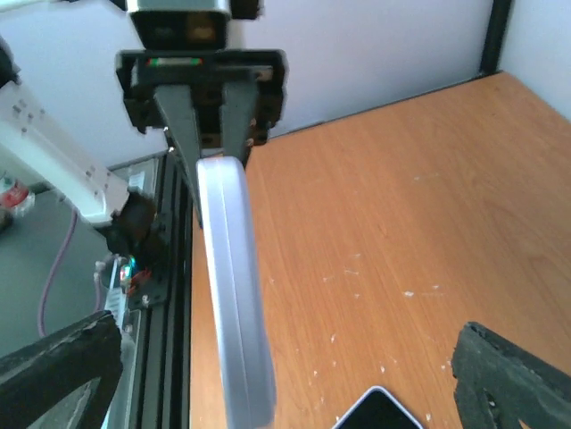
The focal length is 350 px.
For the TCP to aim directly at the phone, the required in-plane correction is 102 mm to the right and 311 mm down.
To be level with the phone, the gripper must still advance 178 mm.
